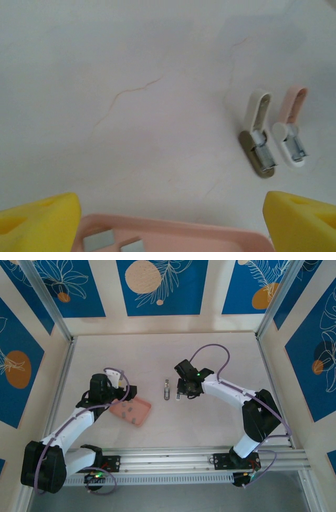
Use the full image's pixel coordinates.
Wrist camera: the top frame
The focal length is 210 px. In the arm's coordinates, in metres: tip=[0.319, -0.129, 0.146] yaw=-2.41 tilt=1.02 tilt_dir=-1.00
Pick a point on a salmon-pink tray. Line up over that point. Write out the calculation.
Salmon-pink tray: at (210, 233)
Where the gripper would land: (137, 229)
Error right in the picture ≈ 0.076 m
Error up in the picture ≈ -0.002 m
Picture right, in the arm's axes = (cos(yaw), sin(yaw)) = (cos(-2.41), sin(-2.41)) = (-0.744, -0.668)
Picture up, in the arm's axes = (-sin(yaw), cos(yaw)) = (0.668, -0.744)
Move = error right * picture right + error up * picture up = 0.076 * (-0.744, -0.668) + (-0.002) * (0.668, -0.744) = (-0.058, -0.049) m
Goal = tip + move = (0.319, -0.129) + (-0.058, -0.049) = (0.261, -0.178) m
Length of the move = sqrt((-0.058)^2 + (-0.049)^2) = 0.076 m
Lined up already (within 0.02 m)? 0.076 >= 0.02, so no
